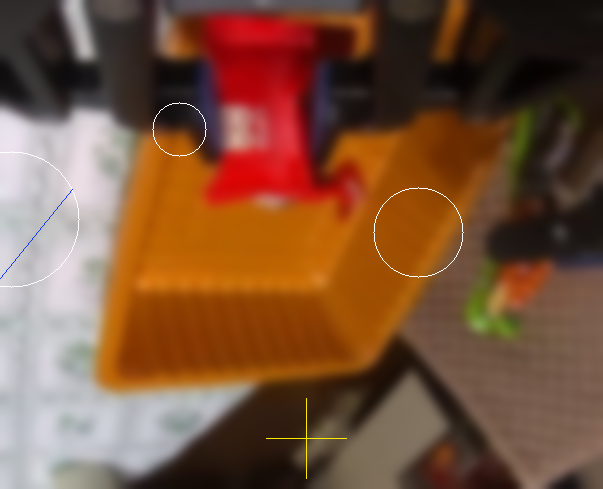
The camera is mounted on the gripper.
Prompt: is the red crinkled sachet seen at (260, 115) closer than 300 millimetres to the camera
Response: Yes.

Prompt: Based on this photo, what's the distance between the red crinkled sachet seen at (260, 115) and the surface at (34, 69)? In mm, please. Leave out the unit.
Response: 65

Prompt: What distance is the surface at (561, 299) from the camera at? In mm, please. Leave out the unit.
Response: 728

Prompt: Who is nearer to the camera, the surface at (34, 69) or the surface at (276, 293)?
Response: surface at (34, 69)

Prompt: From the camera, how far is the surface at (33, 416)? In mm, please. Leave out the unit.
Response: 365

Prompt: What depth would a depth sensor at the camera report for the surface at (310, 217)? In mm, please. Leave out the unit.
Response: 356

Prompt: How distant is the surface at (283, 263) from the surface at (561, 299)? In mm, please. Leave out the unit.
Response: 560

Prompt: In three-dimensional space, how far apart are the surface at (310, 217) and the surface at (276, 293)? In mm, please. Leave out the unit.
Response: 69

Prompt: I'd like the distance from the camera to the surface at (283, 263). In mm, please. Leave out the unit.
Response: 374

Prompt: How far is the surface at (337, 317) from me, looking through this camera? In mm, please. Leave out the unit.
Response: 393

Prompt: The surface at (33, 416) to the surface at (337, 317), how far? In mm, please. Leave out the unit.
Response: 269

